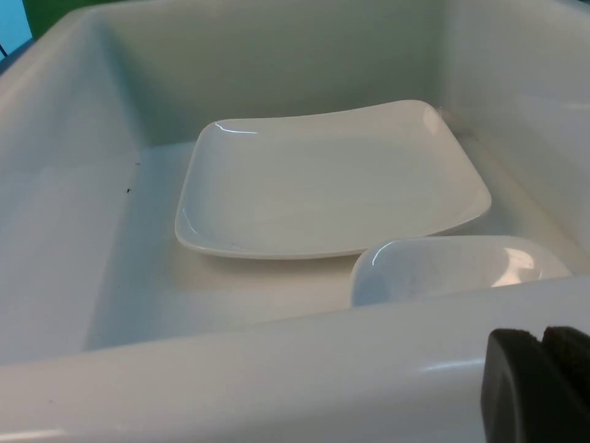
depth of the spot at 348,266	40 centimeters.
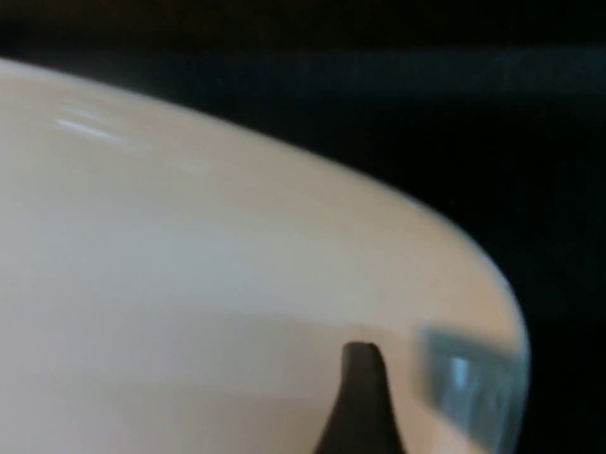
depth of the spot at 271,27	12 centimeters.
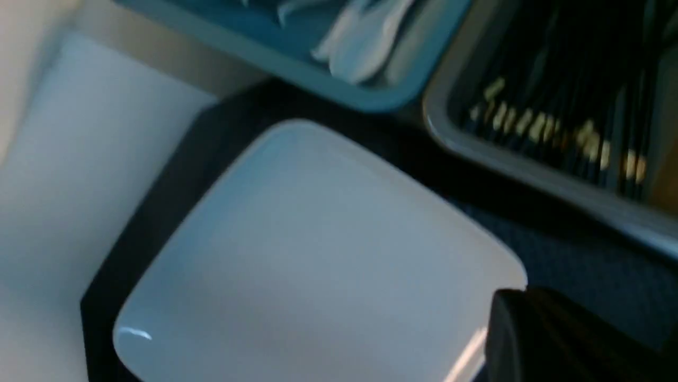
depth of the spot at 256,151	37 centimeters.
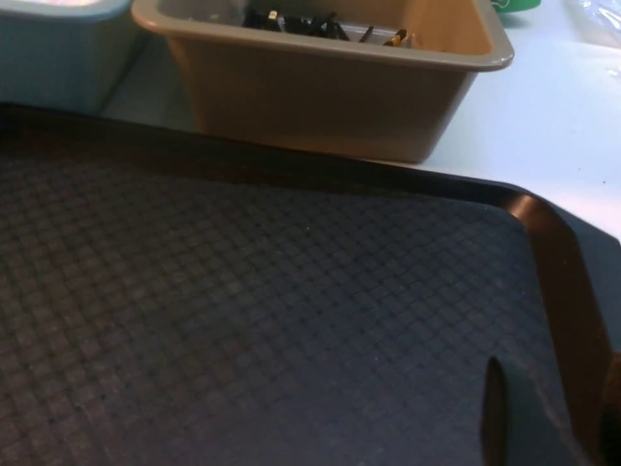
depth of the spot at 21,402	25 centimeters.
